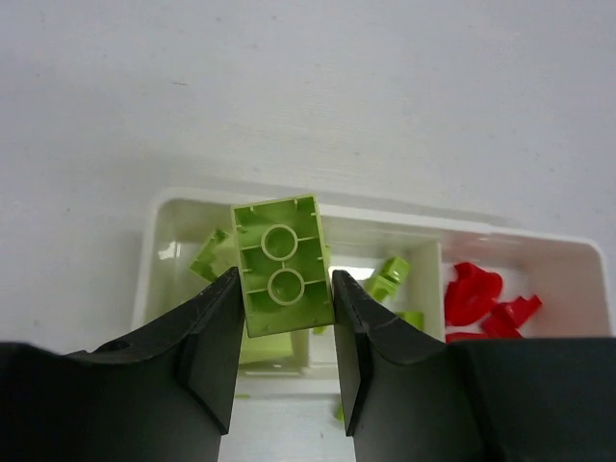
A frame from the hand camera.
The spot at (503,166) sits 33.1 cm from the camera.
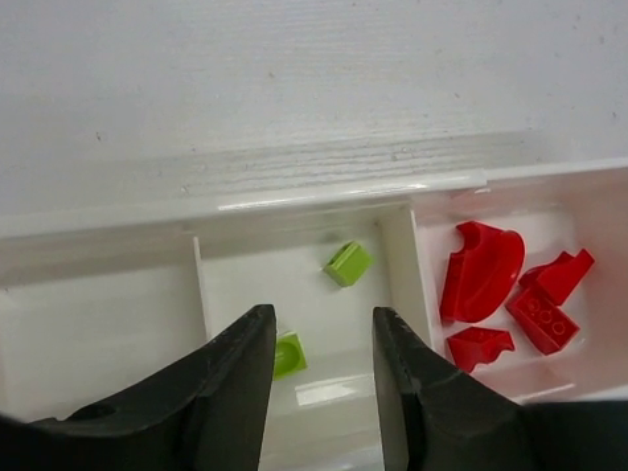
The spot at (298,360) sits 21.7 cm from the camera.
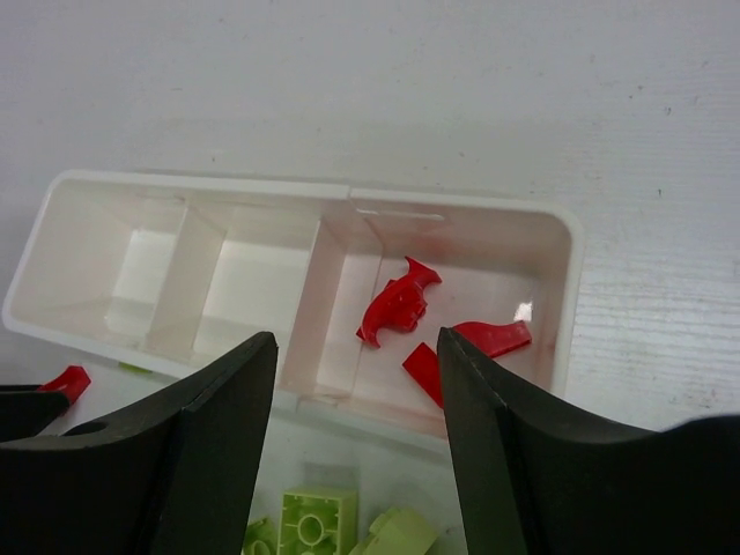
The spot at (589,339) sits 21.0 cm from the camera.
